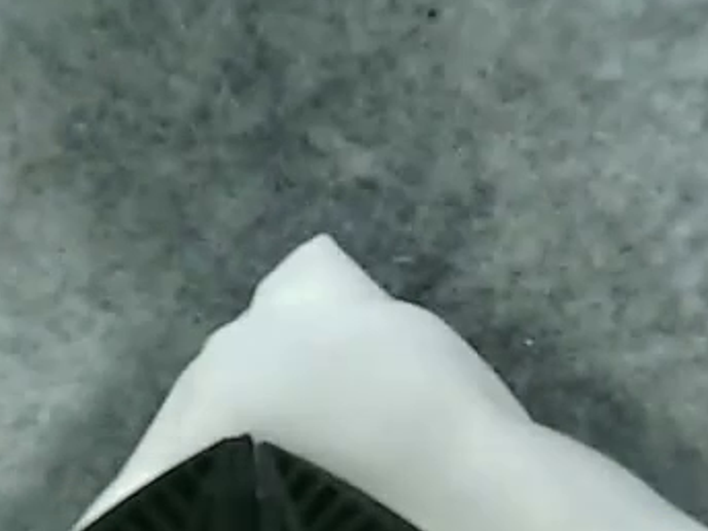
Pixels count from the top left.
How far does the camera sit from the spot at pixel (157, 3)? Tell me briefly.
About 13.6 cm from the camera.
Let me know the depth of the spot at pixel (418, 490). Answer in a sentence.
Its depth is about 13.5 cm.
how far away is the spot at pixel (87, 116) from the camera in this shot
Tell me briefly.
About 14.0 cm from the camera.
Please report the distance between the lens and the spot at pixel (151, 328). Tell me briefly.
Roughly 14.7 cm.
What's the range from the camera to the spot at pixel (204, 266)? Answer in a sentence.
The spot at pixel (204, 266) sits about 14.4 cm away.
